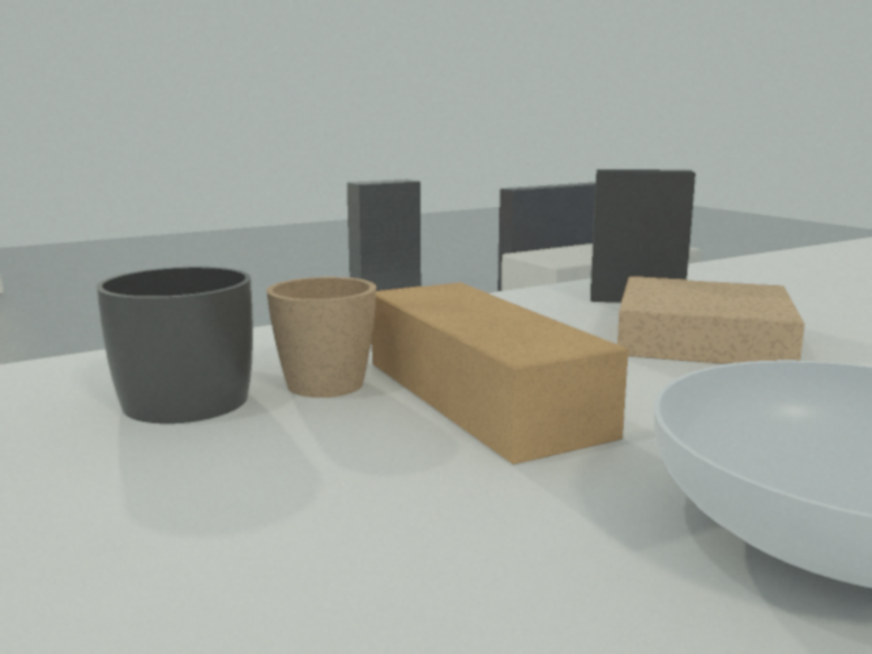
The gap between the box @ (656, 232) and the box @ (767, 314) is 1.2 in.
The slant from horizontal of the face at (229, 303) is 90 degrees.
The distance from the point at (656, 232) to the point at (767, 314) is 4.8 in.
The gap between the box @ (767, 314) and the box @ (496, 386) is 2.6 in.
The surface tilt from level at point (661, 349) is 90 degrees.
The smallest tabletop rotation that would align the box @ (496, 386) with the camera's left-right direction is 63 degrees.
